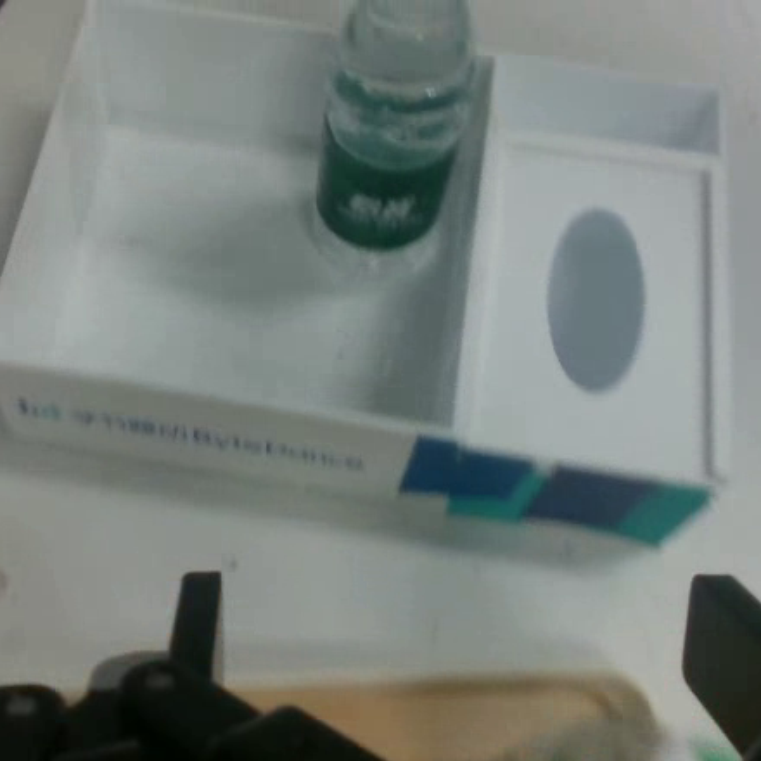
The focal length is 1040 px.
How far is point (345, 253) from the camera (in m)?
0.504
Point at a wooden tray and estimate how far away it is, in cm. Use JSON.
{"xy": [450, 713], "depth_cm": 42.3}
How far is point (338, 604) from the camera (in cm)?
44.1
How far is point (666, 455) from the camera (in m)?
0.413
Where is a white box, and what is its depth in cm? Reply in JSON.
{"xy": [225, 372], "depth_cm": 48.5}
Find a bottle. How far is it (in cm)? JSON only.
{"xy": [395, 132], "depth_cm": 43.4}
